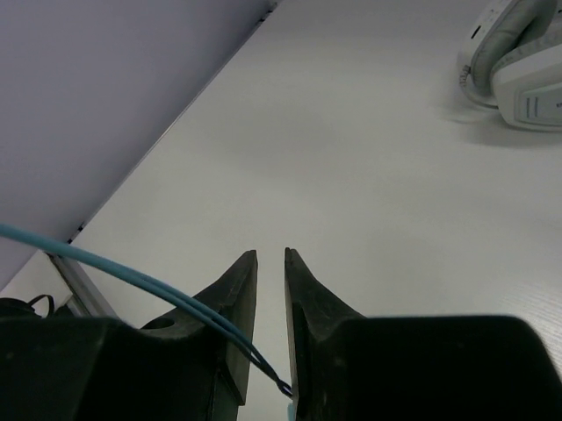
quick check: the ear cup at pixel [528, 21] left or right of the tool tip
Going by the photo, right.
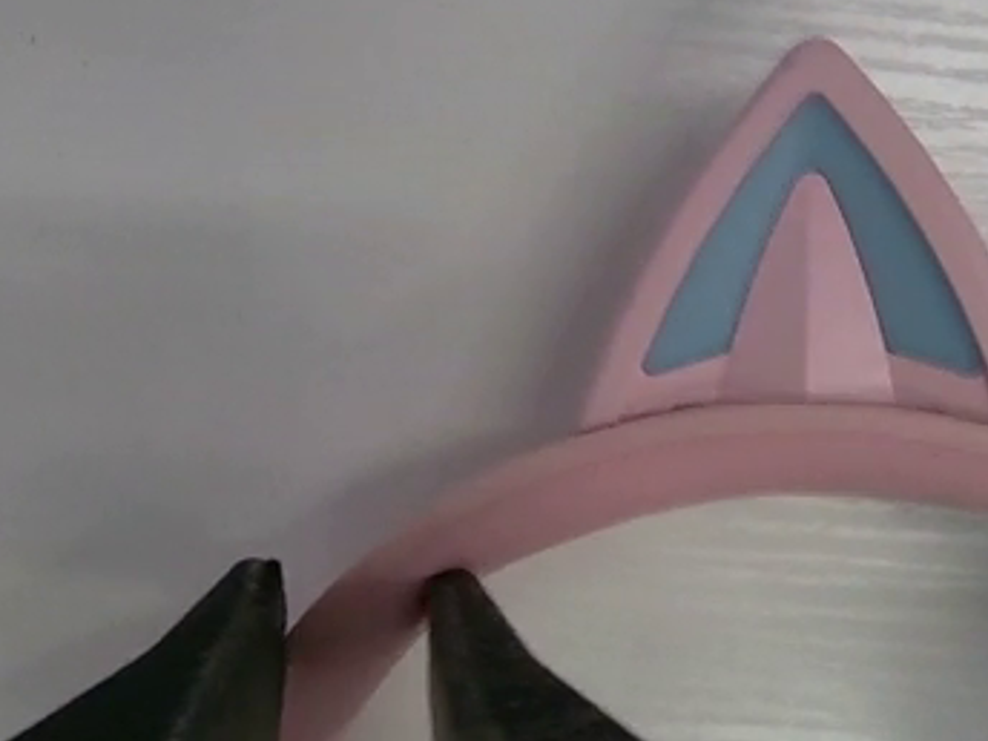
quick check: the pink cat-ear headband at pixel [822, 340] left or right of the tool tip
Going by the photo, right.
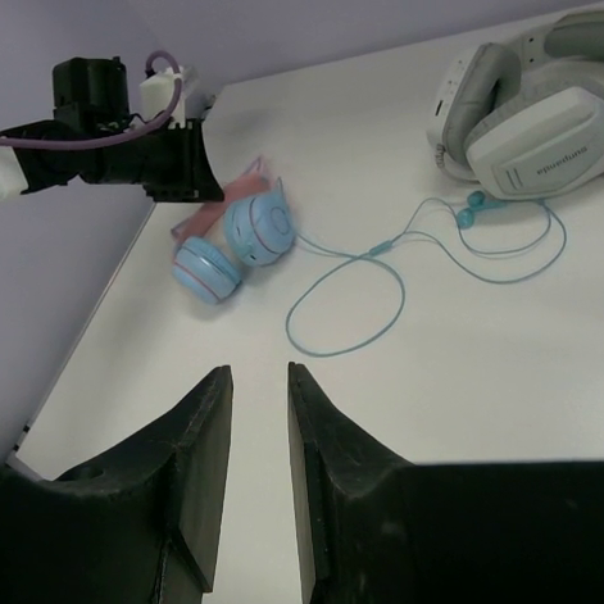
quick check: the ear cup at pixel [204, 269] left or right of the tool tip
Going by the photo, left.
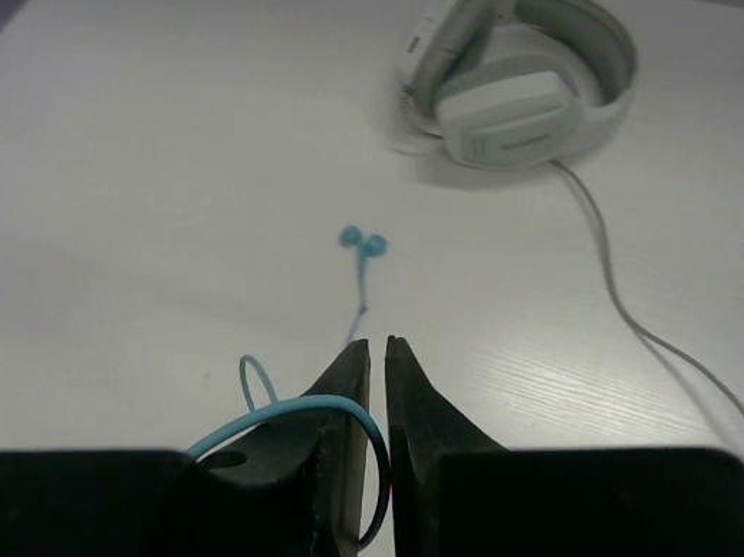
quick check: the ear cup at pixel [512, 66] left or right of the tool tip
Going by the photo, right.
